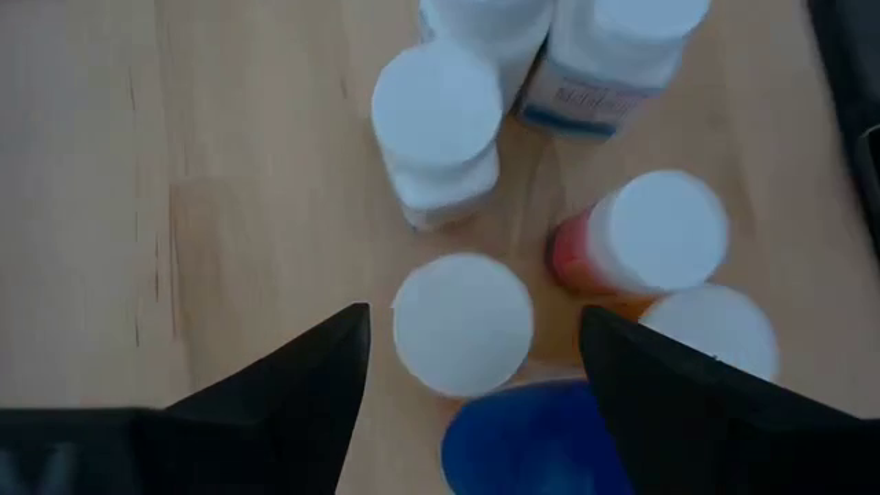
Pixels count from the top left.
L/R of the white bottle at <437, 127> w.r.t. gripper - left
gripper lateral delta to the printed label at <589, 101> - 4.9cm right
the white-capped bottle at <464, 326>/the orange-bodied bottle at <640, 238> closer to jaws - the white-capped bottle
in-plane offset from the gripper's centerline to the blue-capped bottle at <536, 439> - 1.6cm right / 3.5cm down
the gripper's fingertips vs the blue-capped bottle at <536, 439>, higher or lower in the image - higher
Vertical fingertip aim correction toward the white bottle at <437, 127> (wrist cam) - up
